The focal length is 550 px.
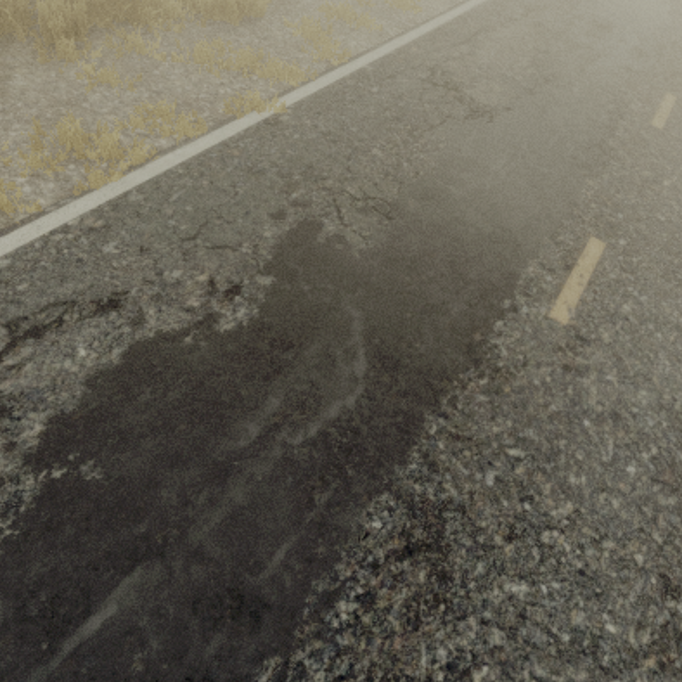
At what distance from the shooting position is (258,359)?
12.7 feet

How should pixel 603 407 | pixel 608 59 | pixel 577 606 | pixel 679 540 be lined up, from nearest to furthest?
pixel 577 606 → pixel 679 540 → pixel 603 407 → pixel 608 59

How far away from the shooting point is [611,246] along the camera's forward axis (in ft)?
18.2

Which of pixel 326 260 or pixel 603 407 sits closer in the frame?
pixel 603 407

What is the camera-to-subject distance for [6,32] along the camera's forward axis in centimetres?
631

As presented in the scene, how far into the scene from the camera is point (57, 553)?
9.52ft

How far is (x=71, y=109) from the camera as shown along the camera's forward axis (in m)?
5.71

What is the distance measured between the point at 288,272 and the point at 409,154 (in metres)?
2.35

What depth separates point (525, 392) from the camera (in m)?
4.07

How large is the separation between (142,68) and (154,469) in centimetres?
492

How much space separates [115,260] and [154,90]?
2751 millimetres

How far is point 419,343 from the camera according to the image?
4.21 meters

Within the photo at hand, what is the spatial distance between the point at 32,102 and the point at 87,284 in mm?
2589

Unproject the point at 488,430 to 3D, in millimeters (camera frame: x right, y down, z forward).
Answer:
(1061, 638, 3785)

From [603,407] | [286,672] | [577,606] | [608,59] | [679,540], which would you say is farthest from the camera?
[608,59]

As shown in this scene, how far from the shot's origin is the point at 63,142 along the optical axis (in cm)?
533

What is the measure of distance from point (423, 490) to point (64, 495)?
2001 millimetres

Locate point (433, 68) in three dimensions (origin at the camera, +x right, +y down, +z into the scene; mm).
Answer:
(1277, -3588, 7504)

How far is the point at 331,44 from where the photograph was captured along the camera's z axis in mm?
7276

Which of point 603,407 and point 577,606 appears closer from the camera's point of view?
point 577,606

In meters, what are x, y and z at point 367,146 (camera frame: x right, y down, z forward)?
(0.32, -2.01, 5.94)

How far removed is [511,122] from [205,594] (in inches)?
250

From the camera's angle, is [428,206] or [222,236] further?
[428,206]
